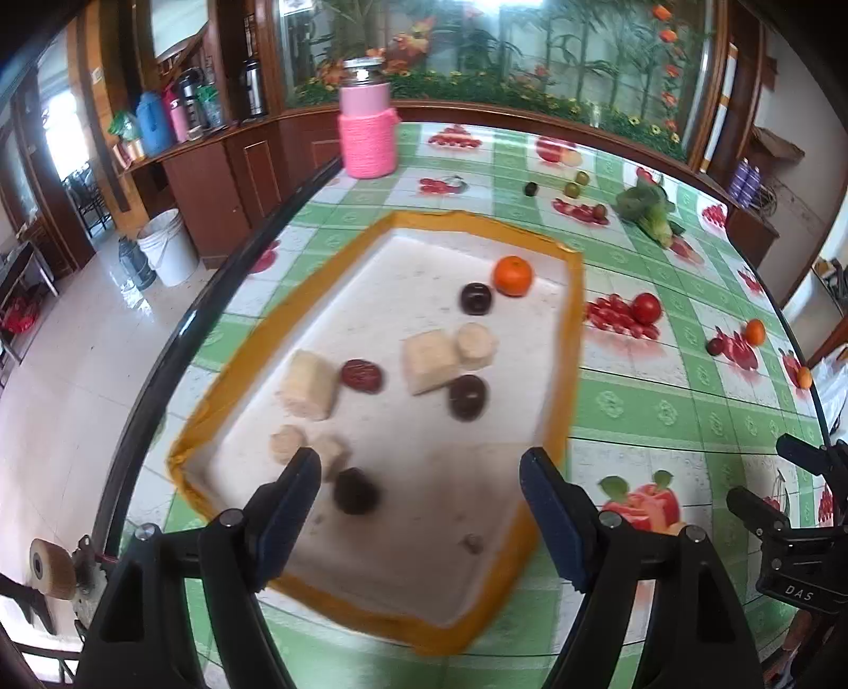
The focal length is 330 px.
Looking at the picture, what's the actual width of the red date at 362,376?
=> 2.0 cm.
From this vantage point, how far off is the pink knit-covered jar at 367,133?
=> 35.0 cm.
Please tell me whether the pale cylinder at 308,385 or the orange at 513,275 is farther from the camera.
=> The orange.
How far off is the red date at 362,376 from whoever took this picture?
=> 20.2 cm.
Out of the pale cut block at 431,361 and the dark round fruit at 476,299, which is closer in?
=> The pale cut block.
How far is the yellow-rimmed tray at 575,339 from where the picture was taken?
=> 18.6 cm.
